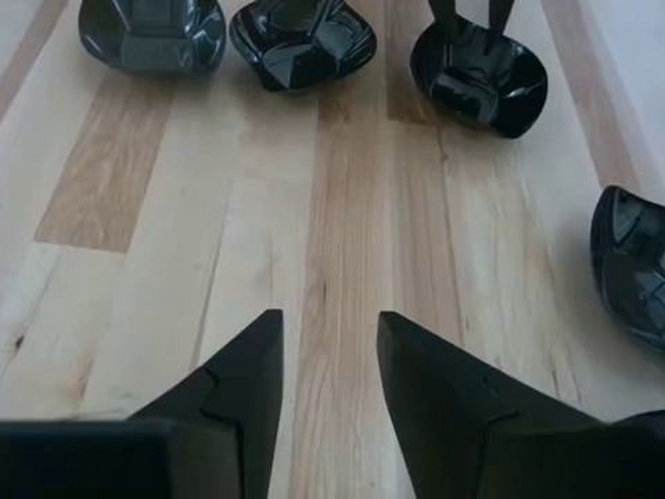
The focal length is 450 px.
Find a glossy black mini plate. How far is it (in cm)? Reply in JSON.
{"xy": [484, 82], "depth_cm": 27.8}
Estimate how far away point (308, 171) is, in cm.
25.8
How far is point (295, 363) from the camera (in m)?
0.201
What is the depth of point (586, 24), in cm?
36.2
